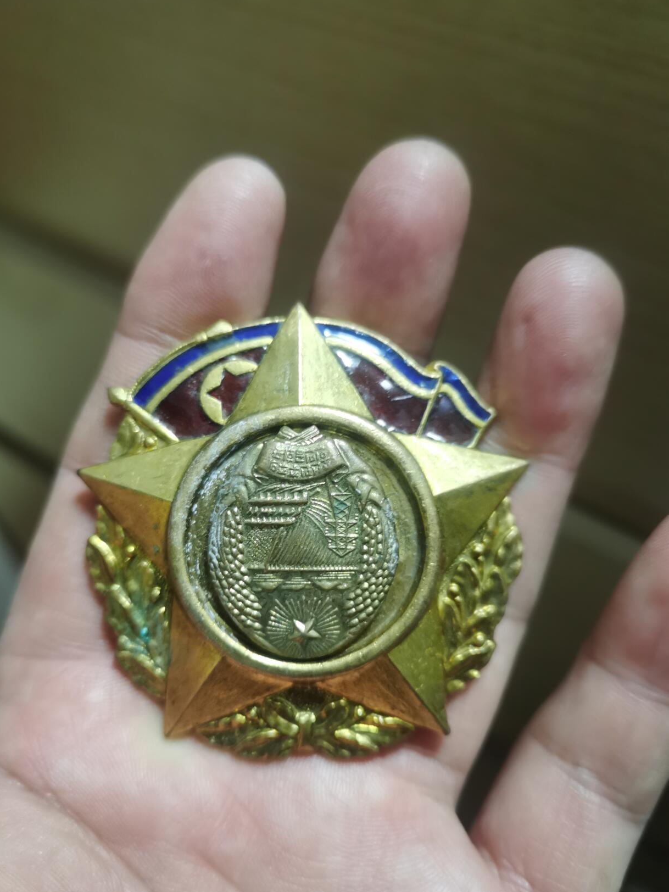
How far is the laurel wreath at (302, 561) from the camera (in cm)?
9.9
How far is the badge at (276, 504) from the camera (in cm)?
9.8
